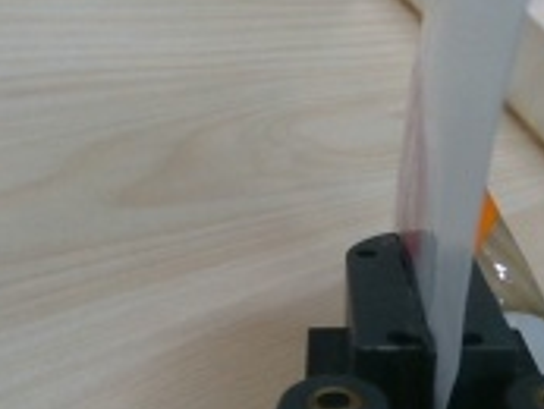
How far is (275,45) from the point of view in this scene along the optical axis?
0.33 metres

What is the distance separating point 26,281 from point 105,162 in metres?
0.06

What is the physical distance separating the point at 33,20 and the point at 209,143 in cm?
7.8

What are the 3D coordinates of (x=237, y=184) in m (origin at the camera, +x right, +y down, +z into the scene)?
(-0.011, -0.007, 0.248)

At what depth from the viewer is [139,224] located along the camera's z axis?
21.7cm

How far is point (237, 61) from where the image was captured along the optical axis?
304mm

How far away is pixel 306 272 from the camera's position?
0.23 m

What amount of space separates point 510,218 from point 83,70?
0.19m

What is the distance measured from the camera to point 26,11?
0.27 meters

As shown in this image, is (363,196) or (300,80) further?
(300,80)

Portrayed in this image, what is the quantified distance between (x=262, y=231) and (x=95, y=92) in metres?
0.08

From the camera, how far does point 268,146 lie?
271 millimetres

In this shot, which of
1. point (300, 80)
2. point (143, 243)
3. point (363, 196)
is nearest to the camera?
point (143, 243)

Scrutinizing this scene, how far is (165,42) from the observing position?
29.0cm

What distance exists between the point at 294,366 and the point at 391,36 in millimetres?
241

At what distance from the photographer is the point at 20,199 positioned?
0.21 m

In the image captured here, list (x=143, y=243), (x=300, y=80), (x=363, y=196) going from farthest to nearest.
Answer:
(x=300, y=80) > (x=363, y=196) > (x=143, y=243)

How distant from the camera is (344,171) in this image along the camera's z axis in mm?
280

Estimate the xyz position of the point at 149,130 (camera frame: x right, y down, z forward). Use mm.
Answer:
(-42, -26, 249)

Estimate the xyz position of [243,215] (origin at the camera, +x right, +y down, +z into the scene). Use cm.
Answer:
(-0.9, 0.4, 23.8)

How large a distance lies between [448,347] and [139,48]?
0.745 ft
